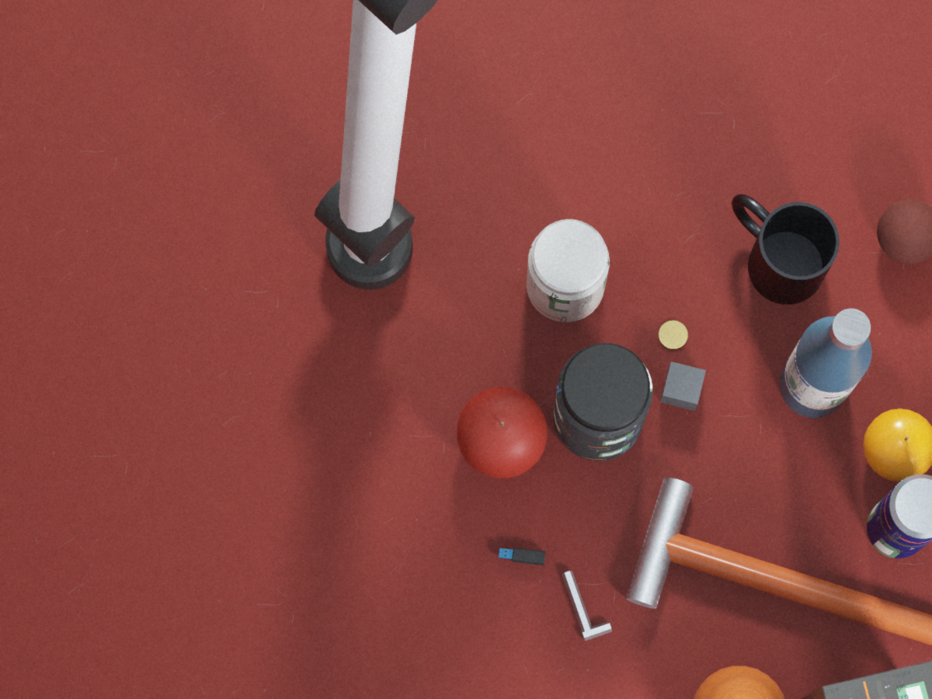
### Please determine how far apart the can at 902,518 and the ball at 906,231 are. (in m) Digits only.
0.27

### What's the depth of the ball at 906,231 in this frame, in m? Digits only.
2.19

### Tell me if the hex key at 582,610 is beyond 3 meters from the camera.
No.

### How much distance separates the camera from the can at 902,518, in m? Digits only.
2.06

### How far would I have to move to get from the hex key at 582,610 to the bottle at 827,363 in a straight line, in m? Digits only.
0.31

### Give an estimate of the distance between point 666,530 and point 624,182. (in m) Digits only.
0.32

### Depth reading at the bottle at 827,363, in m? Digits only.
2.05

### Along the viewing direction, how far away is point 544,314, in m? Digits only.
2.22

